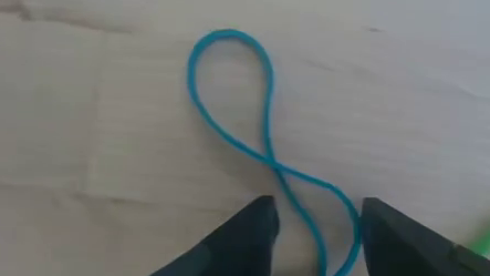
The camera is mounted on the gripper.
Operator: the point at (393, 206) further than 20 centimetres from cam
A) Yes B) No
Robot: B
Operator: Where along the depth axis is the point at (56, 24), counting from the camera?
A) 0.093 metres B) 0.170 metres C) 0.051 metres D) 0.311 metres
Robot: A
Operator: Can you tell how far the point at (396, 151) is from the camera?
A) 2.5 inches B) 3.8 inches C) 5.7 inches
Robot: B
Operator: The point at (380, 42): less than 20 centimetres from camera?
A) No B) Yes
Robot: B
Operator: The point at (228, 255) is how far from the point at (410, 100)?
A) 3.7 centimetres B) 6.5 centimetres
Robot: B
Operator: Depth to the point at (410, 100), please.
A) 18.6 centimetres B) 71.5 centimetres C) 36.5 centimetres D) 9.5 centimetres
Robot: D
